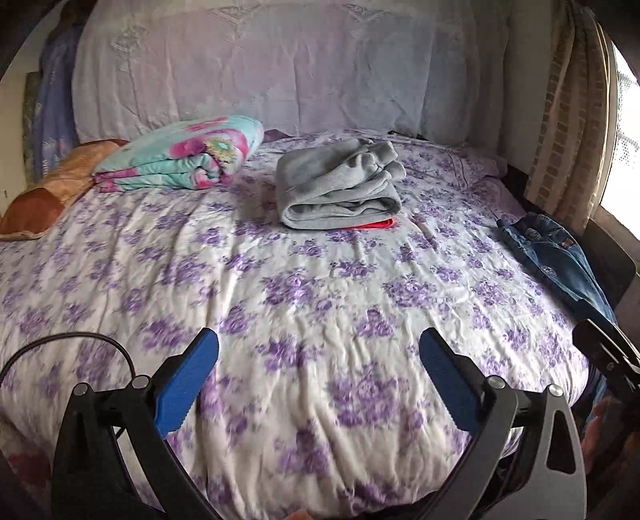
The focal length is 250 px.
How much distance separates the camera from the purple-flowered sheet seen at (x=279, y=280)?

311 millimetres

does the folded floral blanket sit further than 800 millimetres away from the lens
Return a boolean.

false

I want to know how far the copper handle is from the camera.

copper handle not visible

Report the depth value at the headboard seen at (x=279, y=72).

673 millimetres

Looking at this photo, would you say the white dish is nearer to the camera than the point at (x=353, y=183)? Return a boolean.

not in frame

